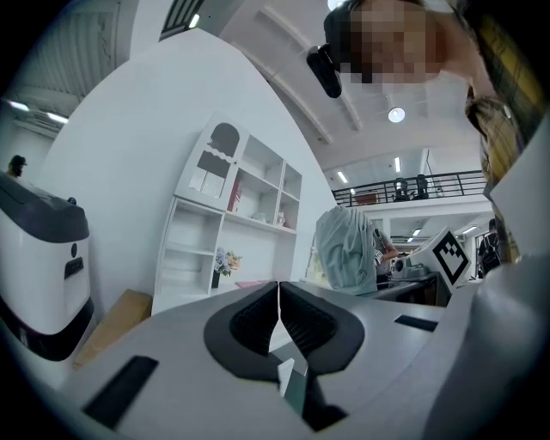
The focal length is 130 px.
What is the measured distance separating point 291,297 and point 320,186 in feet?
7.408

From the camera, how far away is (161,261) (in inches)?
18.86

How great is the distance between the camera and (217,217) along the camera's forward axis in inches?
29.77

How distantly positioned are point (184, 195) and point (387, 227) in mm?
4752

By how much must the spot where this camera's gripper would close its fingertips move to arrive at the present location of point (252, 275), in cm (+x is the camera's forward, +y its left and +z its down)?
(97.0, 21.7, 44.2)

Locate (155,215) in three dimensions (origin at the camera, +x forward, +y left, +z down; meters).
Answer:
(0.624, 0.736, -0.024)

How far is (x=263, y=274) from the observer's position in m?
1.161

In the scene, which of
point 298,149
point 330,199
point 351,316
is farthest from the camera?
point 330,199

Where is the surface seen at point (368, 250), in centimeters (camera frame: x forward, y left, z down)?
(14.3, -11.7, 4.0)

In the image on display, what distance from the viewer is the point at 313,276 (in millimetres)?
1564

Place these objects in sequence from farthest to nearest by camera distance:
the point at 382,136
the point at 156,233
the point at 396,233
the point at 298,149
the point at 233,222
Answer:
the point at 382,136, the point at 396,233, the point at 298,149, the point at 233,222, the point at 156,233

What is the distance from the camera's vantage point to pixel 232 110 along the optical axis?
3.331 ft

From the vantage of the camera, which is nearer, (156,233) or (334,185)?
(156,233)

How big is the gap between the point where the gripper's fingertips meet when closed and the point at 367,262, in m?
0.113

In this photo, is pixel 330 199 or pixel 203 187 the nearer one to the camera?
pixel 203 187

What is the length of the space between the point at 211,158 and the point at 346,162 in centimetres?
599.8

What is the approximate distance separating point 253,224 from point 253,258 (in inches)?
12.57

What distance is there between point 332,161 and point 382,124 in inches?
116.18

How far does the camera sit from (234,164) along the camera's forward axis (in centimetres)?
76.0

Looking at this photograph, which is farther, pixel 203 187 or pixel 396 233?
pixel 396 233

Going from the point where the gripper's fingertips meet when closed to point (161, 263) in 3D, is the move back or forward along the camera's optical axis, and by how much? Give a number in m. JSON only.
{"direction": "forward", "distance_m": 0.369}

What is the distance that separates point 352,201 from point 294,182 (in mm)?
4288

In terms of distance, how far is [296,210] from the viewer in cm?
122.2

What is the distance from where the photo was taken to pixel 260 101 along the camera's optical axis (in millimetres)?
1286

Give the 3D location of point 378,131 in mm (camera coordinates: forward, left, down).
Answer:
(4172, -4510, -3888)

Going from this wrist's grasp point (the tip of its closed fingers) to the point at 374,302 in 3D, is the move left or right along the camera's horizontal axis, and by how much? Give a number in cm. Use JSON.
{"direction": "right", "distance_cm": 4.7}

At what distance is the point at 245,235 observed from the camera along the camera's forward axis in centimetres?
107.5
